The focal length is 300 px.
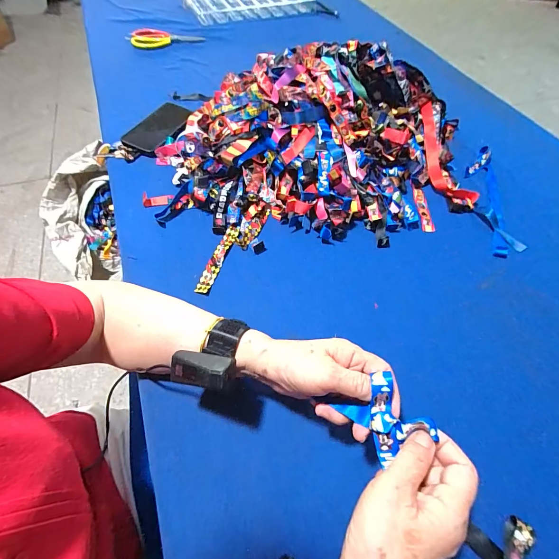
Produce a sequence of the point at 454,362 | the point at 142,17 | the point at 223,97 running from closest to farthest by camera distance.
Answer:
the point at 454,362
the point at 223,97
the point at 142,17

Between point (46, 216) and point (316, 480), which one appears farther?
point (46, 216)

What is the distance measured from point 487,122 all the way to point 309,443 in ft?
2.698

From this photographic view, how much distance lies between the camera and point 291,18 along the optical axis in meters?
1.087

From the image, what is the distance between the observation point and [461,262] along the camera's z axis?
498mm

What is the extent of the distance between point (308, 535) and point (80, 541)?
202 mm

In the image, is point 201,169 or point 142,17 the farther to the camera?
point 142,17

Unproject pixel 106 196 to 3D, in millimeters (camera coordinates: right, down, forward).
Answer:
(-610, -294, 1075)

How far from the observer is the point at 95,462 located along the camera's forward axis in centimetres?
36.9

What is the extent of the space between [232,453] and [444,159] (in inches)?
25.54

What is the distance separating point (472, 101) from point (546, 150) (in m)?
0.215

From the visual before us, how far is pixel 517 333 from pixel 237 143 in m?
0.530

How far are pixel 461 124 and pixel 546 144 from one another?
0.205 meters

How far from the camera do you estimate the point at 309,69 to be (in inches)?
23.71

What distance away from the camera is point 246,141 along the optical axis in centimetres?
53.5

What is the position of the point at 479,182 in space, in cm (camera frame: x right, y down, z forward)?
(41.0, -19.9, 62.5)

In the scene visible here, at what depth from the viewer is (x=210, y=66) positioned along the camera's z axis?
0.859 m

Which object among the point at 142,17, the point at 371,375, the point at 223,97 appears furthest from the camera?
the point at 142,17

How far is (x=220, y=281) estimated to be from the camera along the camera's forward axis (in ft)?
1.510

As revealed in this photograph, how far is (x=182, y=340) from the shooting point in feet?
1.103

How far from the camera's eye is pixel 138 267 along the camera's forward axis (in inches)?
18.23

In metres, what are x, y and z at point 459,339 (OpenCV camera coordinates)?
(0.258, 0.086, 0.438)

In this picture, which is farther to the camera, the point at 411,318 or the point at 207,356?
the point at 411,318
